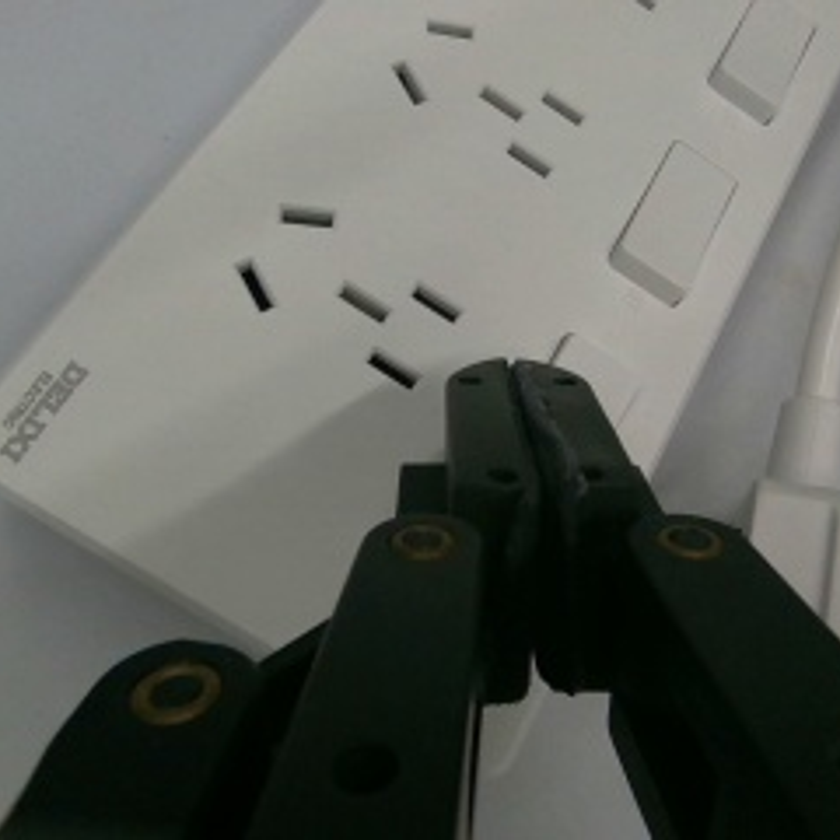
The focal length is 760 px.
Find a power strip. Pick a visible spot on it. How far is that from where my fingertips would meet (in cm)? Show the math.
Where the fingertips would meet: at (526, 434), depth ≈ 11.2 cm
Power strip: at (488, 183), depth ≈ 12.2 cm
Ahead = object depth − fingertip depth = 12.2 − 11.2 = 1.0 cm
Right of the fingertips ≈ -0.5 cm
Down from the fingertips ≈ -4.0 cm
Straight-line distance = √(ahead² + right² + down²) = √(1.0² + (-0.5)² + (-4.0)²) = 4.2 cm
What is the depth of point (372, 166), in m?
0.12
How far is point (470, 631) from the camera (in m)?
0.06
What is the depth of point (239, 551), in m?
0.10
